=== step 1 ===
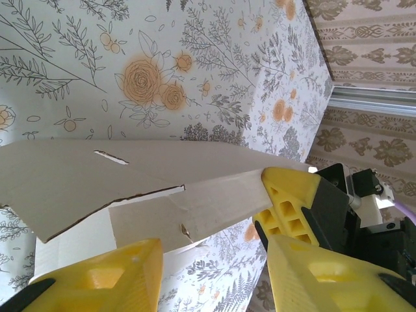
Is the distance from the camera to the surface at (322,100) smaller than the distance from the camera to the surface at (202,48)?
no
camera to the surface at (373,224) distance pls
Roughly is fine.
21 cm
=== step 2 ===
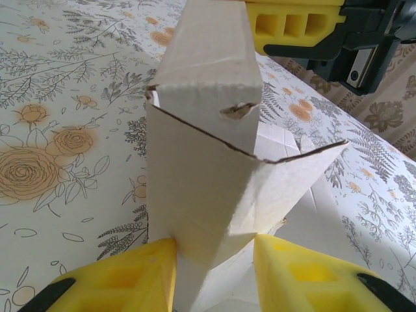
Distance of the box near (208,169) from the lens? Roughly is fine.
6 cm
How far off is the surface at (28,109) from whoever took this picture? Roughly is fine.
20 cm
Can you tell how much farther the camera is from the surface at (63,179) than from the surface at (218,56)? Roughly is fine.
10 cm
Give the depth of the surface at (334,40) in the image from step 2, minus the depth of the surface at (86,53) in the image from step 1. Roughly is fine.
-8 cm
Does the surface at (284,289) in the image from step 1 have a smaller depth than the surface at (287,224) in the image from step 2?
yes
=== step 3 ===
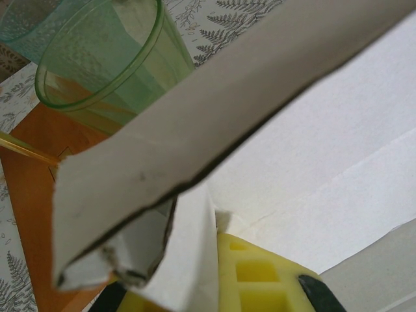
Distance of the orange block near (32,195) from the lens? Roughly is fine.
22 cm
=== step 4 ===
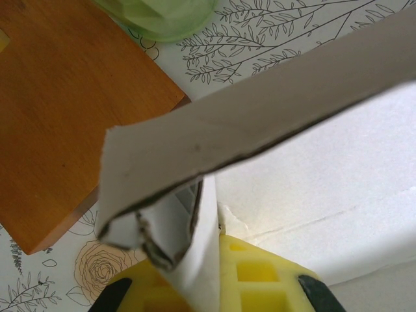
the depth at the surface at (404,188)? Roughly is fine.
12 cm
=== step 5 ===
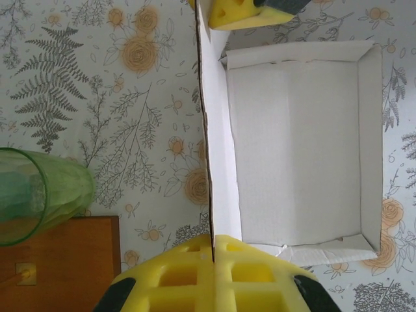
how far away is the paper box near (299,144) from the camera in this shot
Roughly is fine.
27 cm
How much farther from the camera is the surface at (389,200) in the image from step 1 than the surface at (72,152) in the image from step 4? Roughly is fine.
10 cm
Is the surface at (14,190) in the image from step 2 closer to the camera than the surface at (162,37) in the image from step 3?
no
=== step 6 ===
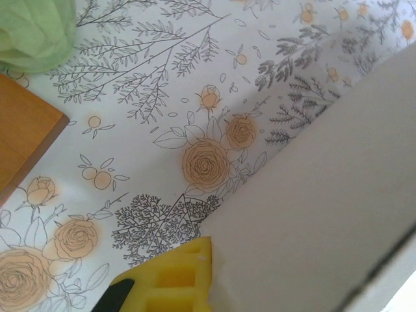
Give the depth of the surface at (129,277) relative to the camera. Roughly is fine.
6 cm
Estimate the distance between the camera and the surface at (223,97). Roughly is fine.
21 cm
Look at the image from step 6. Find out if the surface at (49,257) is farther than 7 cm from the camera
yes
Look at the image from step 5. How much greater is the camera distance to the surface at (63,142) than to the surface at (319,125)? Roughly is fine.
4 cm
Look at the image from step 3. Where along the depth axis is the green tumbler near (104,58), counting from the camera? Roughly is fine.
17 cm
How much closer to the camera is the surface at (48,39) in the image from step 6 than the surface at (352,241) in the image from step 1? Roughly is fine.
4 cm
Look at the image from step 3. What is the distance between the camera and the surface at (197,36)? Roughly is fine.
24 cm
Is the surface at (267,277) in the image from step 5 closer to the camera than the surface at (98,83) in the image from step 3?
yes
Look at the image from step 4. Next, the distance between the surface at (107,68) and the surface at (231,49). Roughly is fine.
7 cm
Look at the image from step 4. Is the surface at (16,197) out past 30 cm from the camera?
no
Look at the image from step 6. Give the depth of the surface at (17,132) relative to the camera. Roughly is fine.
15 cm
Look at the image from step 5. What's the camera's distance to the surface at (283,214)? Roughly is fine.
27 cm
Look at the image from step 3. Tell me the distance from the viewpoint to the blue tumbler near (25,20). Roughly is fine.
16 cm
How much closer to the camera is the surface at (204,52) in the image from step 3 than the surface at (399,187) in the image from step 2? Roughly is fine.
15 cm
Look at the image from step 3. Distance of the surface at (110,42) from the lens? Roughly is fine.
17 cm
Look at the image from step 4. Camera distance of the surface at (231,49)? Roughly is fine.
14 cm
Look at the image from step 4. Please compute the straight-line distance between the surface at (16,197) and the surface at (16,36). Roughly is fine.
9 cm
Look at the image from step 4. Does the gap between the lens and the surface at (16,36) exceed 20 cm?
no
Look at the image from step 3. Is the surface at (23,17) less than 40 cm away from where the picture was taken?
yes
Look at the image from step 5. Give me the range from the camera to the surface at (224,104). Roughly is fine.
25 cm
